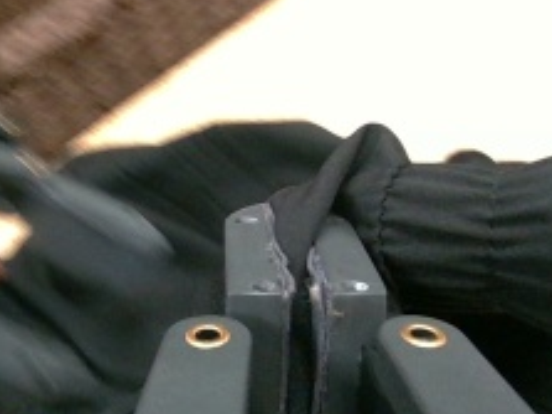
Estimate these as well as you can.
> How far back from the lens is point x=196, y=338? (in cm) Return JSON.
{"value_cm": 7.6}
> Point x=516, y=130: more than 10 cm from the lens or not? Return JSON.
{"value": true}
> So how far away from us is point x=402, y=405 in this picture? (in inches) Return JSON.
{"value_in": 2.6}
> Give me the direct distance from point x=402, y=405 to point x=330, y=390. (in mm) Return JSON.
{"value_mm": 21}
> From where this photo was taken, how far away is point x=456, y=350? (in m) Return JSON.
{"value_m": 0.073}
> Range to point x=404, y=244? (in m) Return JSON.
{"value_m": 0.111}
